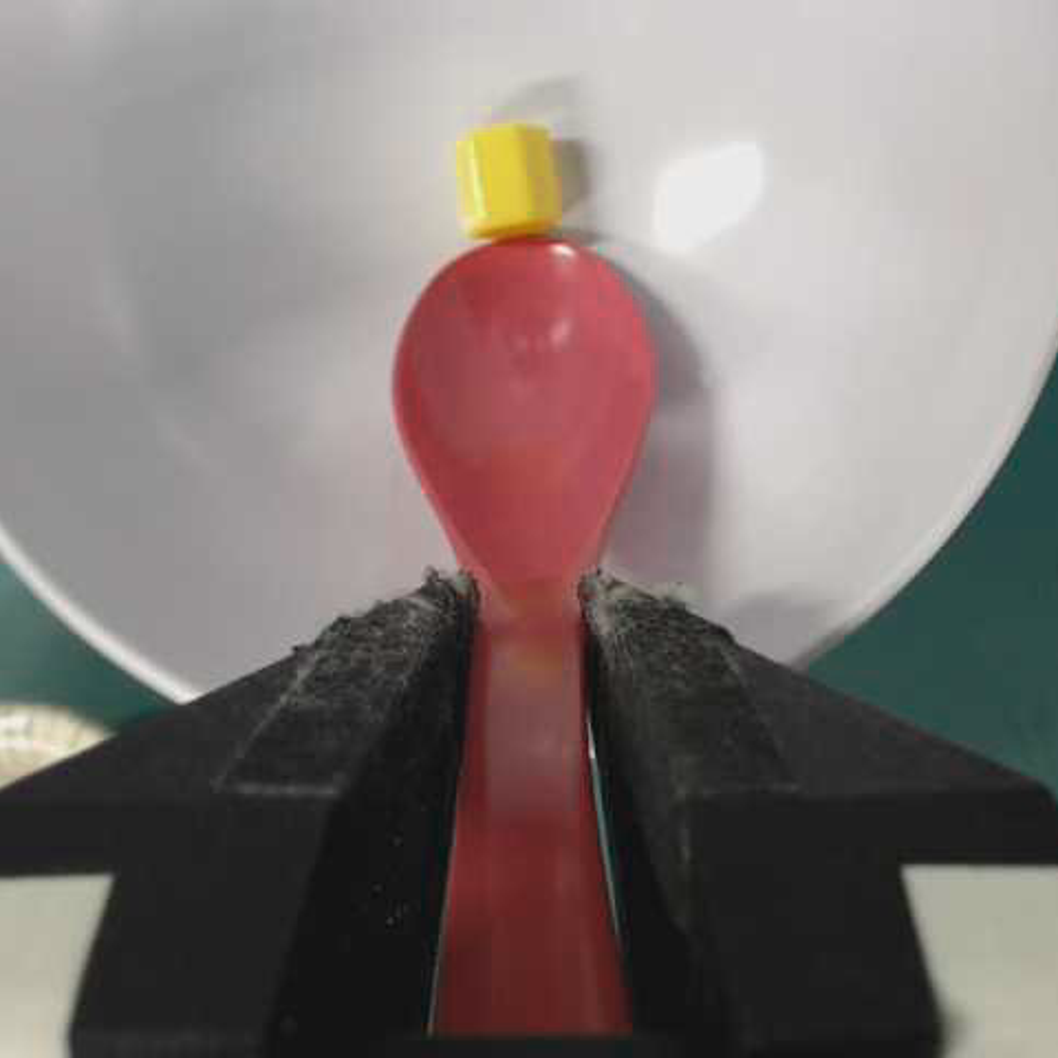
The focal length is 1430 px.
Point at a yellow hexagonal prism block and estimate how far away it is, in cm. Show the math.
Location: (510, 177)
Edge pixels: (513, 122), (513, 236)
Size in the image = 236 - 122 = 114 px
Real size ≈ 1.7 cm
Distance = focal length * real size / size in the image = 1430 * 1.7 / 114 = 21.3 cm
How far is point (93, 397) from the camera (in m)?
0.200
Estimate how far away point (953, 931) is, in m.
0.074
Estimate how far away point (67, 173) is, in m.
0.204
